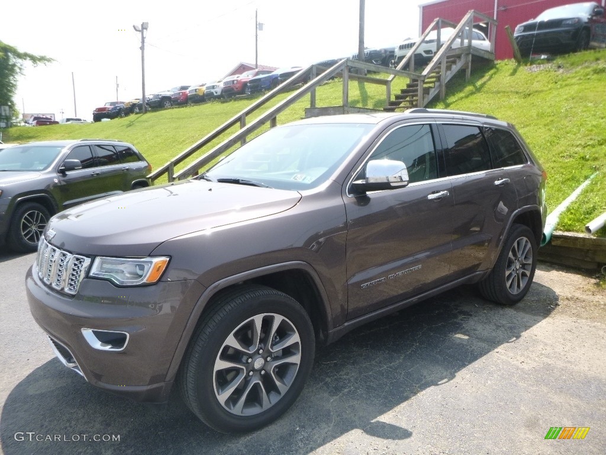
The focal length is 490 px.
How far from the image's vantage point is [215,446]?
2.62m

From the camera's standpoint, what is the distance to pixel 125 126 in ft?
84.2

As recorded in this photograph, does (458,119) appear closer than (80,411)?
No

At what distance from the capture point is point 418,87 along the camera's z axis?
13023 millimetres

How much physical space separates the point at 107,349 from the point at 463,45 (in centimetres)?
1443

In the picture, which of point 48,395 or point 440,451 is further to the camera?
point 48,395

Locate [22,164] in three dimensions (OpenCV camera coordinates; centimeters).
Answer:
(-444, -99, 775)

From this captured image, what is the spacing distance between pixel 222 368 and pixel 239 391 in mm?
227

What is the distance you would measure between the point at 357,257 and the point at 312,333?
554mm

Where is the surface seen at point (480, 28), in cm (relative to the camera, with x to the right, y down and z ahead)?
(826, -922, 2275)

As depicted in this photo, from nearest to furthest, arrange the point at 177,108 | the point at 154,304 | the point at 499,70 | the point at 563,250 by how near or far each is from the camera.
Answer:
the point at 154,304 → the point at 563,250 → the point at 499,70 → the point at 177,108

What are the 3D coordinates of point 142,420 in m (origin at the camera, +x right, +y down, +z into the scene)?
(-0.94, 1.13, 2.86)

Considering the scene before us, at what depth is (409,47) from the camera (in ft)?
67.5

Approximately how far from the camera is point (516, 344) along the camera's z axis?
3832 millimetres

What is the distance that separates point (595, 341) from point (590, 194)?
301cm

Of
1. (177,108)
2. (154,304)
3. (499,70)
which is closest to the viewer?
(154,304)

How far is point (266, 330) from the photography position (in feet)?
9.07

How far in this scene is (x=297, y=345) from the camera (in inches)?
112

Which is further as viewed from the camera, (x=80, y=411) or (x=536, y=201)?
(x=536, y=201)

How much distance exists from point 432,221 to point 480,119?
1.42 m

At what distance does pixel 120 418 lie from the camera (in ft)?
9.45

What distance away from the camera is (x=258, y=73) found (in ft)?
103

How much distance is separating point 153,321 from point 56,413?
3.86 ft
